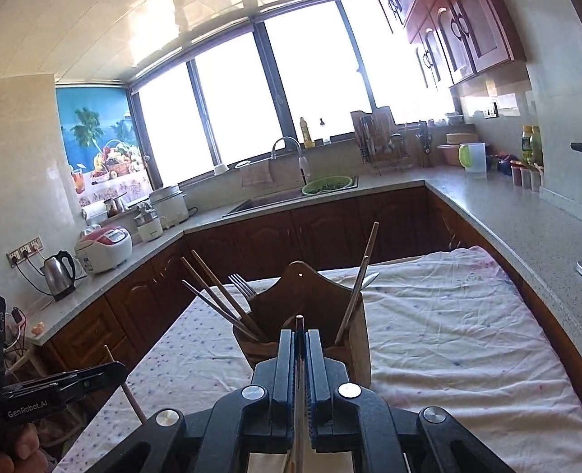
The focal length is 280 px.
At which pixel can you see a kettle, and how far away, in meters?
[58, 275], 1.059 meters

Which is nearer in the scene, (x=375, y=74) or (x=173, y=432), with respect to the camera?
(x=173, y=432)

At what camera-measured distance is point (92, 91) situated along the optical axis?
5.494 feet

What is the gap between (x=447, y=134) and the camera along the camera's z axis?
4.781 ft

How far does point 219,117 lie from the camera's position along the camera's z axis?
213.0cm

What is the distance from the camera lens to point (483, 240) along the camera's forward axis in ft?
1.96

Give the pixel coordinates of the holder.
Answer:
[308,317]

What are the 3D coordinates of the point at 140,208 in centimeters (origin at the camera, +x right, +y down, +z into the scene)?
(-103.0, -21.6, 171.7)

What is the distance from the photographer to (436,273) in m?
0.54

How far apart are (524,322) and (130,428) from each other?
0.67 metres

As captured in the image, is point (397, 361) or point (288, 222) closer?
point (397, 361)

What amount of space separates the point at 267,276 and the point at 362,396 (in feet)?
5.20

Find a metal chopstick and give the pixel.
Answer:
(299, 429)

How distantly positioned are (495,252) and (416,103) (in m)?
1.63

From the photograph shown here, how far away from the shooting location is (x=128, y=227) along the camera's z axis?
1.76 metres

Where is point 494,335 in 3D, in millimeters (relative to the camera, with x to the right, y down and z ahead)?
(312, 142, 321)

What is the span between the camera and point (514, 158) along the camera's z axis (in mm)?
954

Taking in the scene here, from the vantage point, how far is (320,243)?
149.1 centimetres

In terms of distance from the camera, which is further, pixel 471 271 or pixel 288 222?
pixel 288 222

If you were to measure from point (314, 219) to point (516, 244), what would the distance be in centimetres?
107.1
